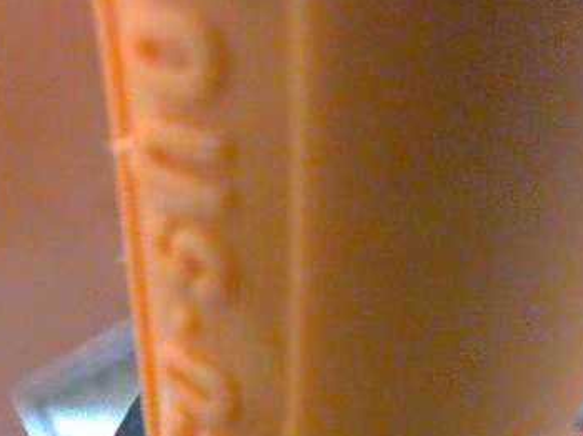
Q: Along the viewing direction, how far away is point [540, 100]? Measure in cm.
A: 5.1 cm
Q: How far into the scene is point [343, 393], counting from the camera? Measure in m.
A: 0.056 m
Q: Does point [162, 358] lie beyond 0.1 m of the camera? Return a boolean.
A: False
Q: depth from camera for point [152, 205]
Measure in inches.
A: 2.3 in
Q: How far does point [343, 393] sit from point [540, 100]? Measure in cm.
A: 2.7 cm
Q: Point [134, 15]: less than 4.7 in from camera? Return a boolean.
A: True
